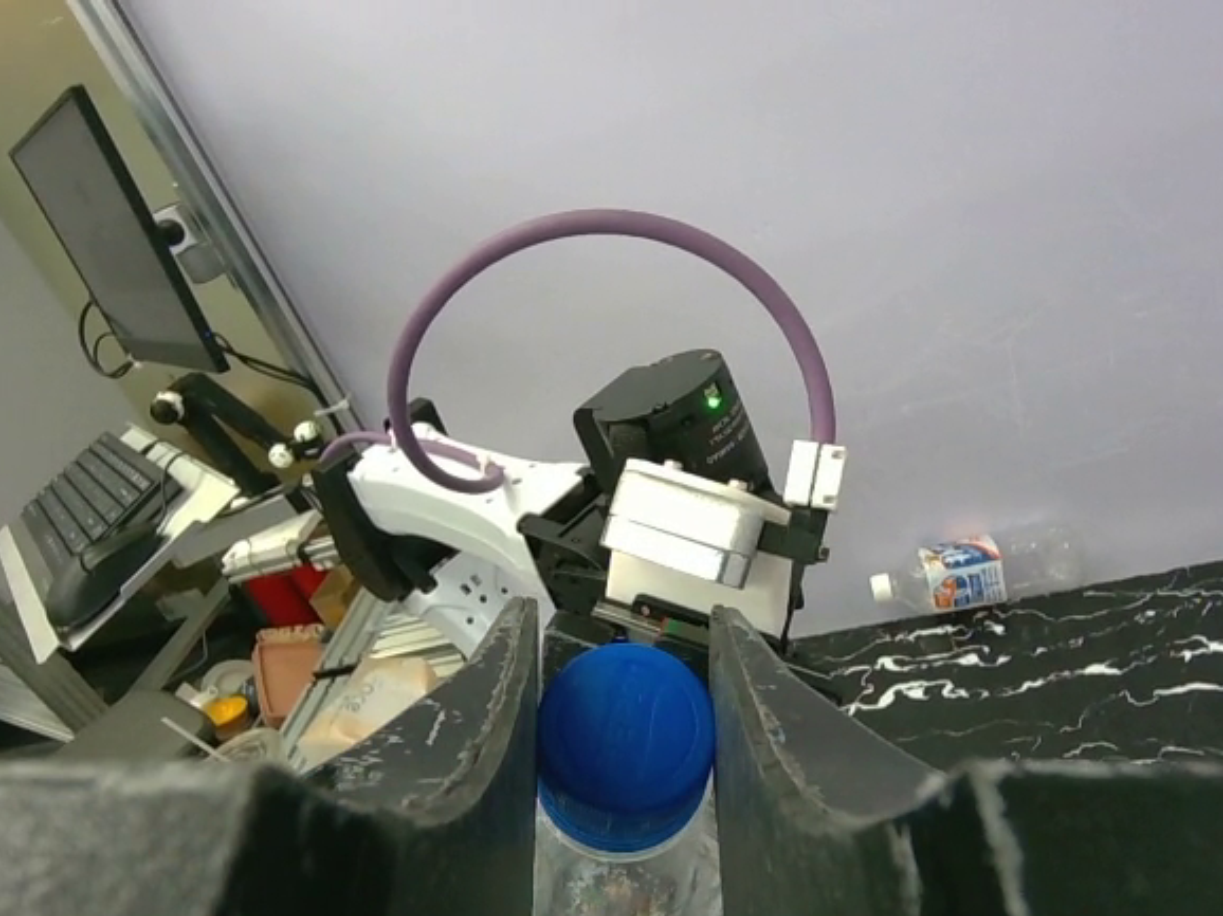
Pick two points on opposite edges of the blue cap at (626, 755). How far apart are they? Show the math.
Real size: about 3.3 cm
Endpoints: (626, 644), (626, 851)
Size in the image = 851 - 644 = 207 px
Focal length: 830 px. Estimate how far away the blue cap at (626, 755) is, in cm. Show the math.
Distance = focal length * real size / size in the image = 830 * 3.3 / 207 = 13.2 cm
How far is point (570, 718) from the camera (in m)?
0.13
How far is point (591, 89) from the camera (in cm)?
66.3
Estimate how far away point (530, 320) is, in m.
0.78
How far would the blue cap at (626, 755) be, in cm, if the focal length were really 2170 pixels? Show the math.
Distance = focal length * real size / size in the image = 2170 * 3.3 / 207 = 34.6 cm
